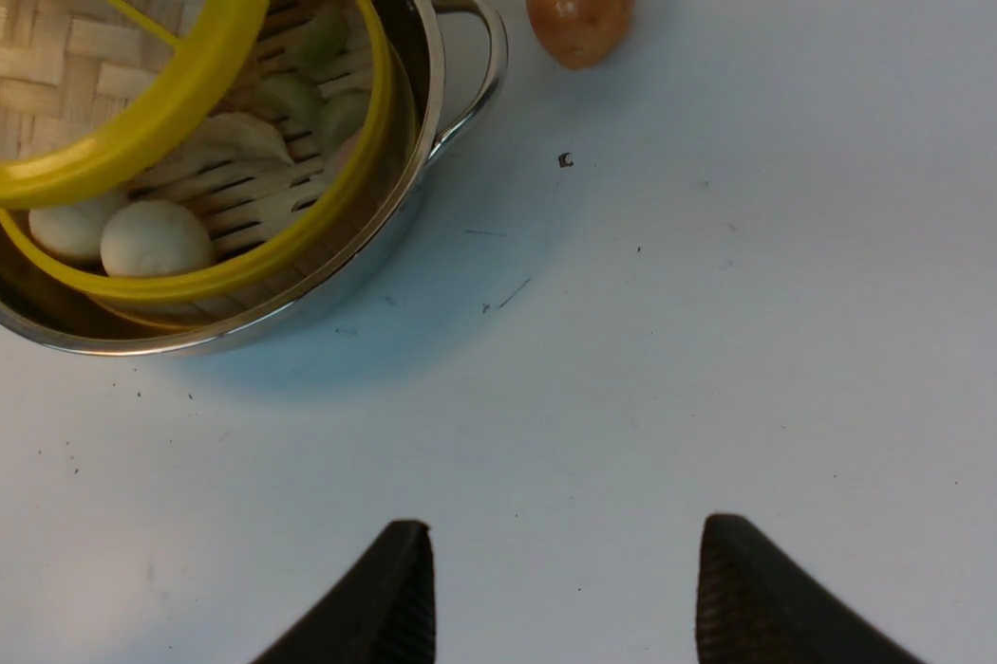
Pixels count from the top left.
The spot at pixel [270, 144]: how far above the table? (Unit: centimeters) 5.8 cm
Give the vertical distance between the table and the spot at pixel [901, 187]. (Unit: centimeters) 0.0 cm
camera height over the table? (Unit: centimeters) 40.5 cm
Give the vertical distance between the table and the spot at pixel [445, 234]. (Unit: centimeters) 0.0 cm
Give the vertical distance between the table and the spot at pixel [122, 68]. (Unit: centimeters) 13.1 cm
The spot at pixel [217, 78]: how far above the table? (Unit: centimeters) 15.3 cm
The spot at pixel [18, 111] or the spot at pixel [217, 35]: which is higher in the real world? The spot at pixel [217, 35]
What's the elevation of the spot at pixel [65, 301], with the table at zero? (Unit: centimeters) 5.2 cm
